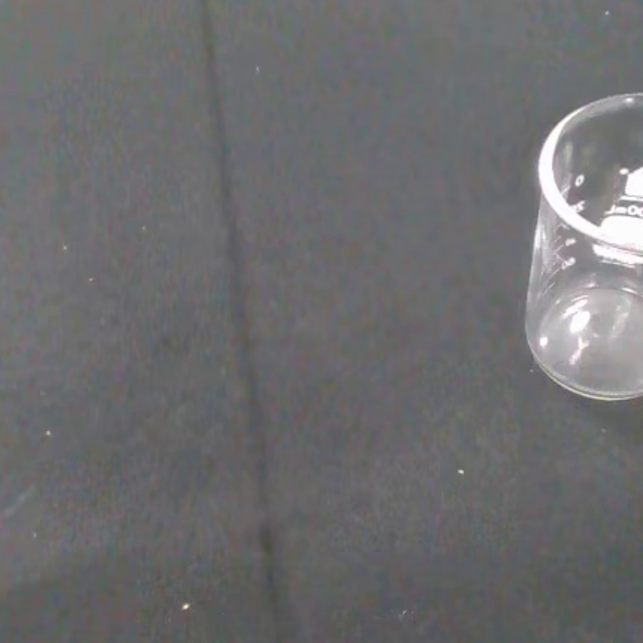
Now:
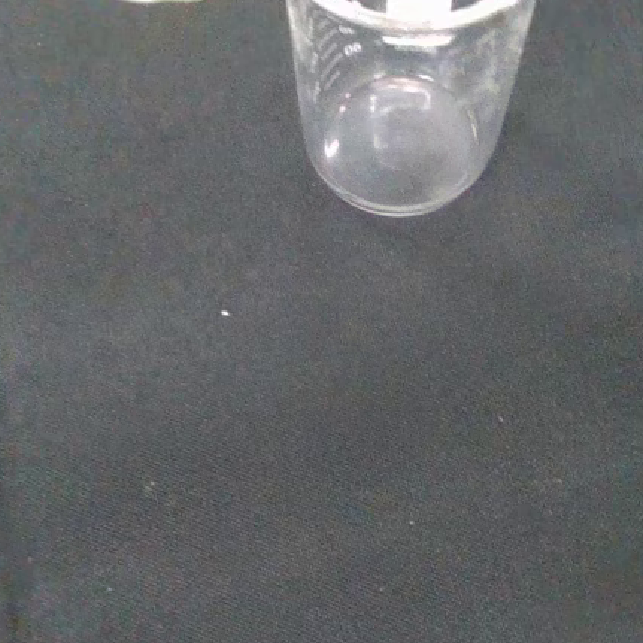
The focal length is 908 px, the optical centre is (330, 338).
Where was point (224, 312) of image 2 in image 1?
[460, 471]
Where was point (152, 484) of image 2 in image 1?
[404, 612]
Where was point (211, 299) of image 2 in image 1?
[448, 459]
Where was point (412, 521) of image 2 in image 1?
out of view
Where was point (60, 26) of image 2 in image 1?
[324, 243]
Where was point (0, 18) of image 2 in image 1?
[277, 236]
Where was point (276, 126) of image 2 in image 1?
[499, 324]
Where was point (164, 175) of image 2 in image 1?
[408, 358]
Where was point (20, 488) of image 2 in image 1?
[292, 607]
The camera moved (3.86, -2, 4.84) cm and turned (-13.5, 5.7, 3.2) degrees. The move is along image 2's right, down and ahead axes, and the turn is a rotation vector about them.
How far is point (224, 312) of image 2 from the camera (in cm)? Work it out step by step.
Match in image 1: (460, 471)
Lens distortion: small
Corrected for the turn = (460, 471) rotated by (13.5, -5.7, -3.2) degrees = (369, 251)
Parallax in x = 369 - 224 = 145 px
Pixels from centre = 369 - 330 = 39 px
Depth = (focal length * move right - pixels from centre * move ahead) / parallax = (908 * 3.86 - 39 * 4.84) / 145 = (3504.88 - 188.76) / 145 = 3316.12 / 145 = 22.9 cm
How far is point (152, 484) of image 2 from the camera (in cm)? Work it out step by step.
Match in image 1: (404, 612)
Lens distortion: small
Corrected for the turn = (404, 612) rotated by (13.5, -5.7, -3.2) degrees = (321, 388)
Parallax in x = 321 - 152 = 169 px
Pixels from centre = 321 - 330 = -9 px
Depth = (focal length * move right - pixels from centre * move ahead) / parallax = (908 * 3.86 - (-9) * 4.84) / 169 = (3504.88 - (-43.56)) / 169 = 3548.44 / 169 = 21.0 cm
